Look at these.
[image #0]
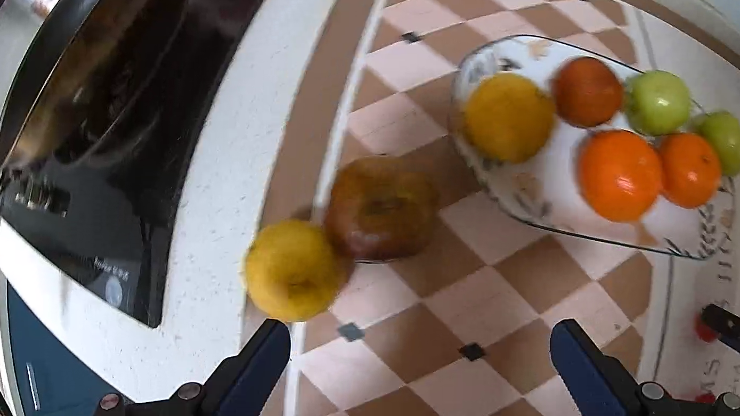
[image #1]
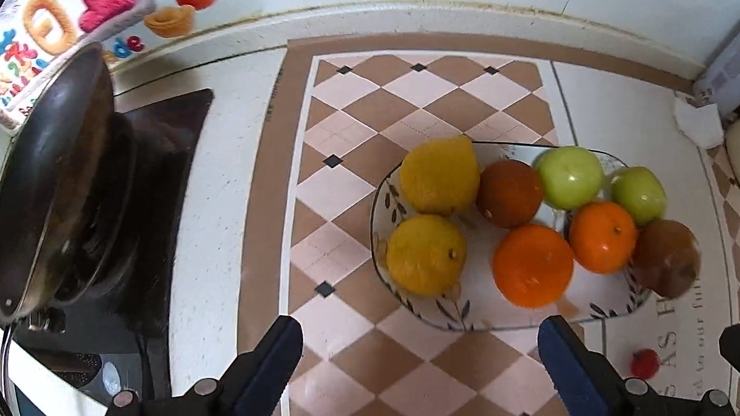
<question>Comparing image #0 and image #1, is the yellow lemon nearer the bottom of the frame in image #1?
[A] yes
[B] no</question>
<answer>[A] yes</answer>
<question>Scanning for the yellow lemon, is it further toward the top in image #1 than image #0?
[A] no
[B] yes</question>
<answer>[A] no</answer>
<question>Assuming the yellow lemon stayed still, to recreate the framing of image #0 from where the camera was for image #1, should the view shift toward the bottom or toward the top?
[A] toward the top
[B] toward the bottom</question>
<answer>[B] toward the bottom</answer>
